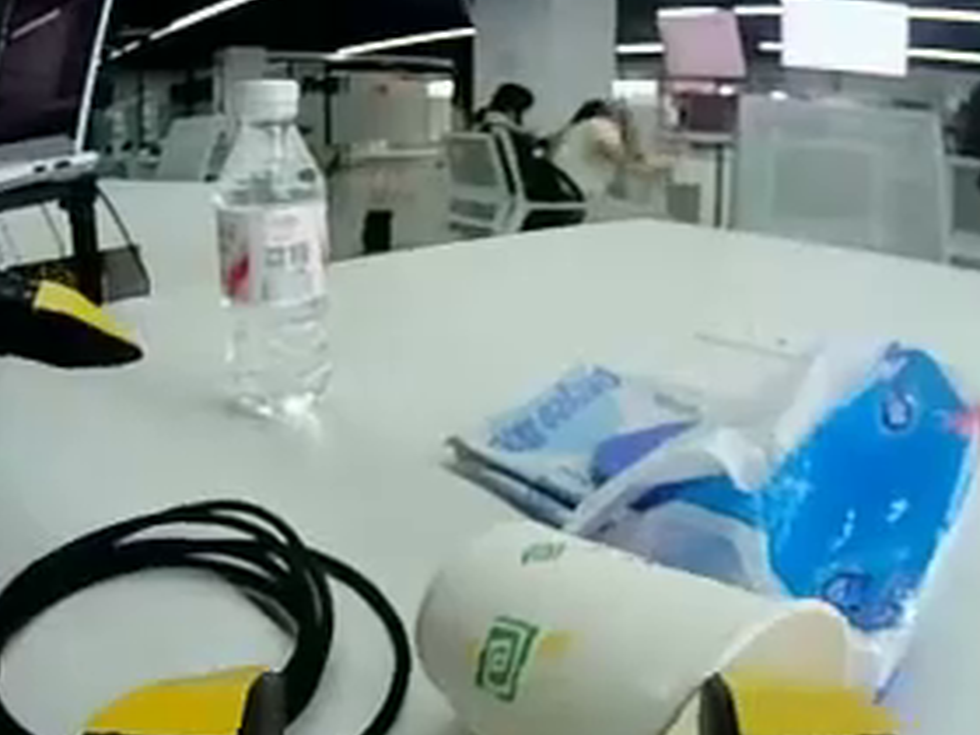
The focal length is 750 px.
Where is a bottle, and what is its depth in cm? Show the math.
Position in the image: (274, 299)
Endpoints: (218, 248), (327, 245)
Span in pixels = sqrt((327 - 218)**2 + (248 - 245)**2) = 109 px
Actual span ~ 5.7 cm
Distance from the camera = focal length * actual span / span in pixels = 750 * 5.7 / 109 = 39.2 cm
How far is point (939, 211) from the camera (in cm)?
135.0
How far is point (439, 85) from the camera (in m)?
5.034
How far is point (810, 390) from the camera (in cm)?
21.2
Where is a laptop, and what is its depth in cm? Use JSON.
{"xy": [47, 57], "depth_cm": 67.7}
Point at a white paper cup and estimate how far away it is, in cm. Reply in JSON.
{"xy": [593, 680], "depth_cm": 11.4}
